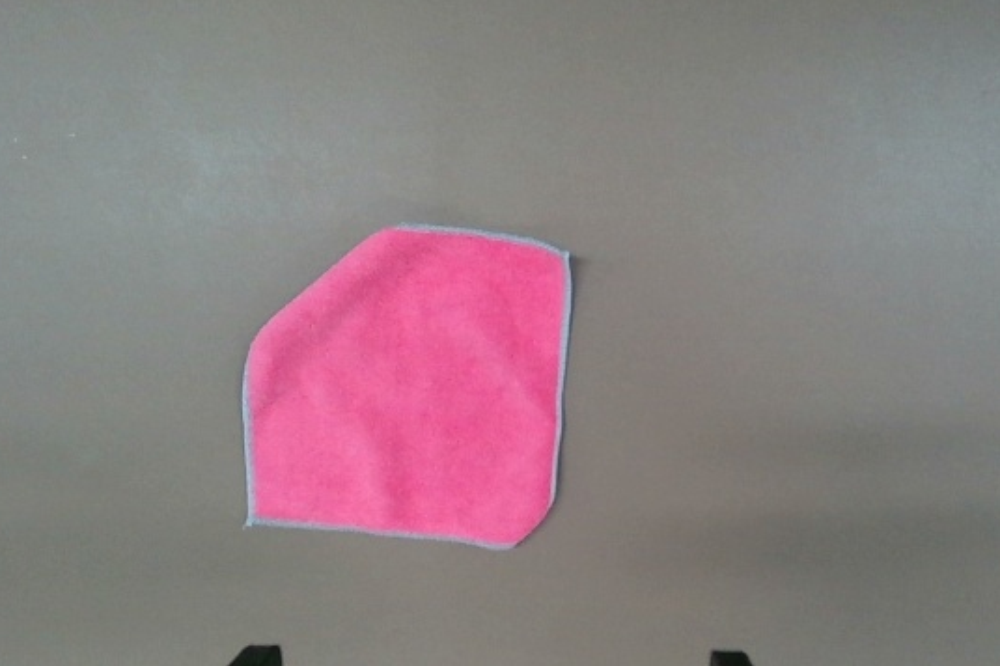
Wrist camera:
1. Tell me how wide the towel is.
About 24cm.
